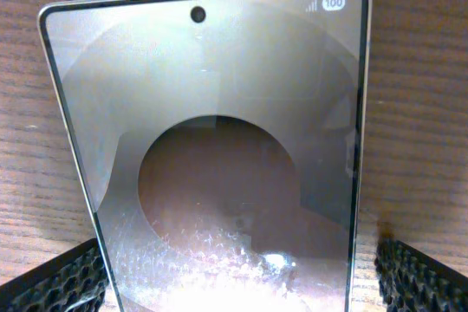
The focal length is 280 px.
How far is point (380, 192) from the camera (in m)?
0.086
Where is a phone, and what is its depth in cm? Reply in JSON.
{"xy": [211, 87], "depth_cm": 7.3}
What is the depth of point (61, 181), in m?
0.085
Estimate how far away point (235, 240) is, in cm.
8.8
